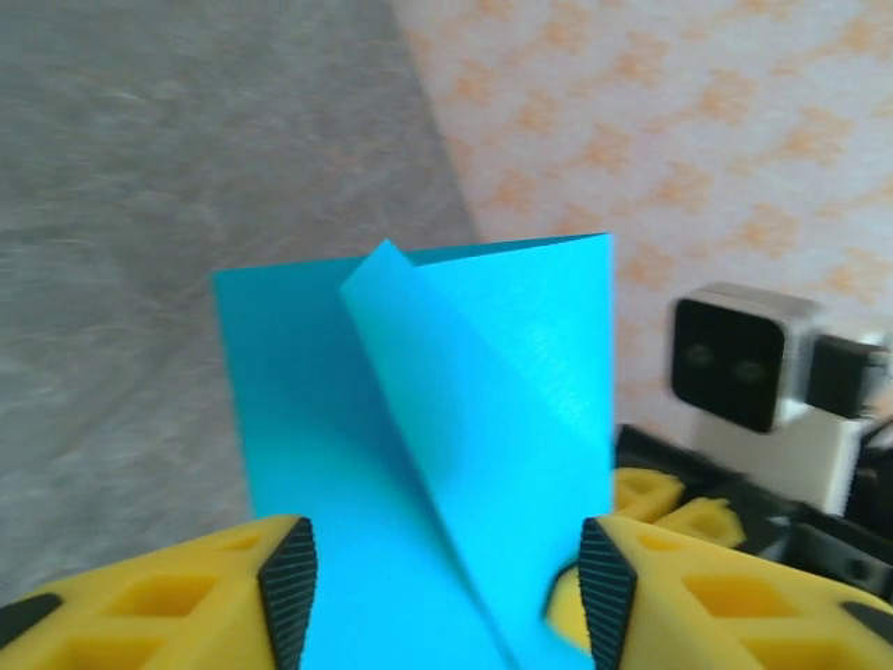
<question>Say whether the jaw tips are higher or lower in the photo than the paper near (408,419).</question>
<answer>In the photo, the jaw tips appear lower than the paper near (408,419).</answer>
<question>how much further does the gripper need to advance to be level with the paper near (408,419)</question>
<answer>The paper near (408,419): 0.022 meters.</answer>
